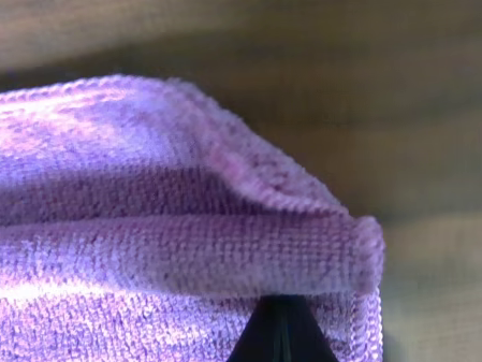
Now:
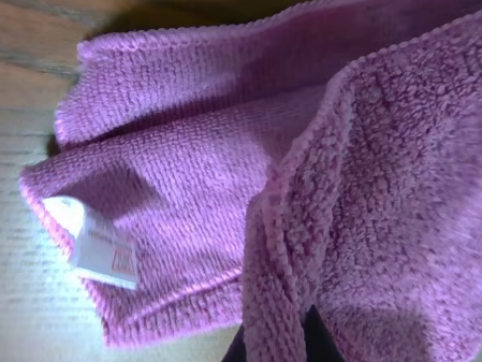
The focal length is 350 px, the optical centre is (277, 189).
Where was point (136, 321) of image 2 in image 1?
out of view
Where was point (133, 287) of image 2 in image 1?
out of view
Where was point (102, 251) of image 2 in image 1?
out of view
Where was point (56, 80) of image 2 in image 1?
out of view
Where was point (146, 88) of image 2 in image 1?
out of view
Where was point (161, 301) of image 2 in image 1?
out of view
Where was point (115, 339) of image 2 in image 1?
out of view
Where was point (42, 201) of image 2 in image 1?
out of view
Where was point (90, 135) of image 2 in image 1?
out of view
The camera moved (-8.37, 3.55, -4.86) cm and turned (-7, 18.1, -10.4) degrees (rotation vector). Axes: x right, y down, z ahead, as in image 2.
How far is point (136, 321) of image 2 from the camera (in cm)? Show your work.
Same point in image 1: out of view, so can't triangulate
Depth by eye ≈ 12.9 cm
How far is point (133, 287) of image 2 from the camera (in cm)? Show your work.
Same point in image 1: out of view, so can't triangulate
Depth by eye ≈ 12.1 cm
